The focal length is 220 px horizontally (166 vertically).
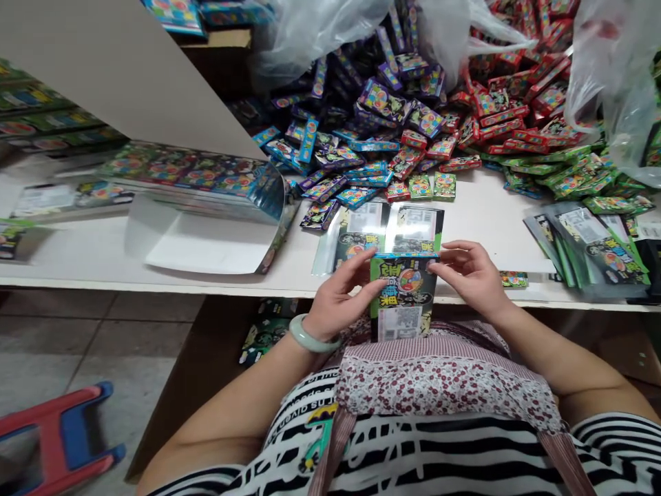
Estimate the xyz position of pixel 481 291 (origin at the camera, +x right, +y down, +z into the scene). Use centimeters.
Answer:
(16.4, 6.5, 20.8)

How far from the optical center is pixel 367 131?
17.70 inches

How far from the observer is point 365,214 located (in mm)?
422

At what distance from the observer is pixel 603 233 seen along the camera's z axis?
25.3 centimetres

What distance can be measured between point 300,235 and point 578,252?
504mm

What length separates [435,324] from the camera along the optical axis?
0.33 metres

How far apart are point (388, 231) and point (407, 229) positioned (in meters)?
0.04

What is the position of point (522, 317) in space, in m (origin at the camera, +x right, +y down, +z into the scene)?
(0.218, 0.109, 0.200)

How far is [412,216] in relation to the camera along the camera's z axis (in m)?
0.40

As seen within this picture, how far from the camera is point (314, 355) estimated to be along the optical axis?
27.9cm

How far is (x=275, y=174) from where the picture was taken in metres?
0.40

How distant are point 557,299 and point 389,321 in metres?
0.30

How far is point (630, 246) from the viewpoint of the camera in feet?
0.77

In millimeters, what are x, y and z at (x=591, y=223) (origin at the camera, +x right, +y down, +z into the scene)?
(456, -62, 265)

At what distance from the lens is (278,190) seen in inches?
16.20

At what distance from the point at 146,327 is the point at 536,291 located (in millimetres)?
1496

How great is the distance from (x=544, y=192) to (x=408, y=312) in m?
0.43
